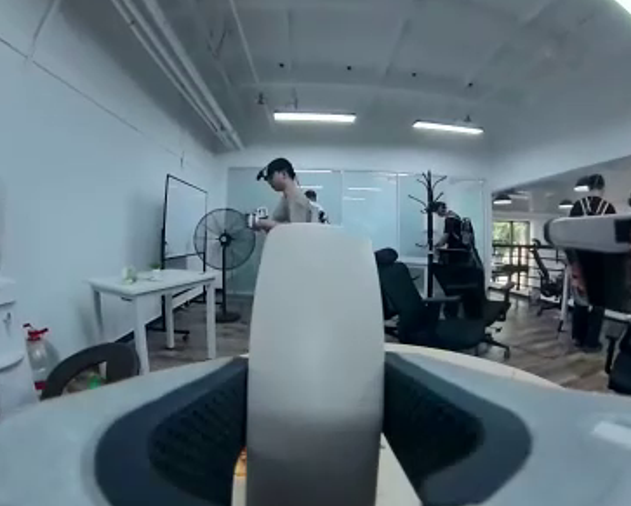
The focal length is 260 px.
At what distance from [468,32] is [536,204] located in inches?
139.67

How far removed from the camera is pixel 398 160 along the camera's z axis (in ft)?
16.019

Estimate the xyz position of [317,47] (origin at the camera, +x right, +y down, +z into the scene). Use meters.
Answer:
(0.023, -2.877, 3.068)

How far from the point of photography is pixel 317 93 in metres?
4.091

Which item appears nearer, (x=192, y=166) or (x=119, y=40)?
(x=119, y=40)

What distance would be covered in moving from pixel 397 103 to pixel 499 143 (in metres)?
2.498

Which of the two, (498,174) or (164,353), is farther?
(498,174)

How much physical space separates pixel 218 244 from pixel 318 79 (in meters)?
2.931

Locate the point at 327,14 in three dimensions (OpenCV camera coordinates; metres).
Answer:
(0.146, -2.856, 2.442)

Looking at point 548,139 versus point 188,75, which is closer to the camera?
point 188,75

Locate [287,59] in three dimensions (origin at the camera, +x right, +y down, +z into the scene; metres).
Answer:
(-0.418, -2.855, 3.300)

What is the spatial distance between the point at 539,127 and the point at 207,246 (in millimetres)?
5791

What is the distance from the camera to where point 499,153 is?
472.9 cm

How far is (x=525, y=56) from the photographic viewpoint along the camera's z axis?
2.614m

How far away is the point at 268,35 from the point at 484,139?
4941mm

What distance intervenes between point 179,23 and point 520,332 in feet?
17.885

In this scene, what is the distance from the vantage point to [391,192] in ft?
16.165

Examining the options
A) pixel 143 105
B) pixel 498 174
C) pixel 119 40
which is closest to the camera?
pixel 119 40

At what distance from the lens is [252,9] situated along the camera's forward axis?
2299mm

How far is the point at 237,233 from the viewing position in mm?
3259

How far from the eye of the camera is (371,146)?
15.843 feet

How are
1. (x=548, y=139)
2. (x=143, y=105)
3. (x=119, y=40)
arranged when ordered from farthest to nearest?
(x=548, y=139) → (x=143, y=105) → (x=119, y=40)

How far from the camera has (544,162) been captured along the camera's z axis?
138.64 inches
